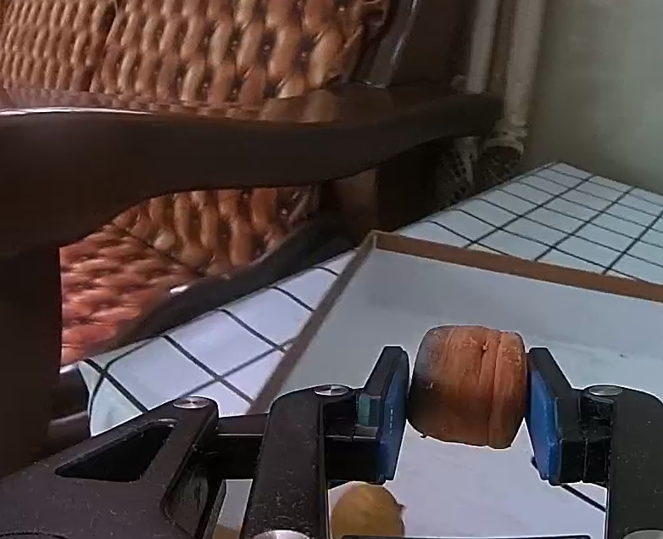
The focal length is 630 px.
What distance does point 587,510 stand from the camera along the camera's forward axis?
0.746 feet

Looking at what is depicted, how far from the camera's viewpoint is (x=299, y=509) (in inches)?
2.88

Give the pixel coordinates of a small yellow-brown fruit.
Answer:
(368,512)

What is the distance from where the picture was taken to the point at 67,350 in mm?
505

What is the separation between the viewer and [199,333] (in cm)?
33.3

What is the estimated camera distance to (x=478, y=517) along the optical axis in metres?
0.23

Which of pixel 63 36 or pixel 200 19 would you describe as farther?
pixel 63 36

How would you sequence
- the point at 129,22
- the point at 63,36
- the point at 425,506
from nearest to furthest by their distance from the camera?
the point at 425,506 < the point at 129,22 < the point at 63,36

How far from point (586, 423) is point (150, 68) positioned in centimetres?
80.2

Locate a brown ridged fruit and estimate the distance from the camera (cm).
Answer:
(468, 386), 12.8 cm

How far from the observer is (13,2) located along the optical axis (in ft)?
3.75

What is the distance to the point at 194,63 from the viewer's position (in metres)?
0.73

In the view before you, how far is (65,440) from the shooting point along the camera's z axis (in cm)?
38.9

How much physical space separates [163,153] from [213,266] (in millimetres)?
378

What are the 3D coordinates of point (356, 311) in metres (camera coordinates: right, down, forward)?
(0.012, 0.021, 0.320)

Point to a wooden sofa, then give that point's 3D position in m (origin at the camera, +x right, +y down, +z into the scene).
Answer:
(171, 32), at (-0.218, -0.296, 0.766)

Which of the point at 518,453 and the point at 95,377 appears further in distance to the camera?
the point at 95,377

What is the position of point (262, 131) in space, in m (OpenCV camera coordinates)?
(-0.048, -0.091, 0.418)

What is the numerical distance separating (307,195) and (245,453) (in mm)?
541

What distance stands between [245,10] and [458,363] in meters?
0.65

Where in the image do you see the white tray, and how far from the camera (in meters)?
(637,304), 0.317 meters
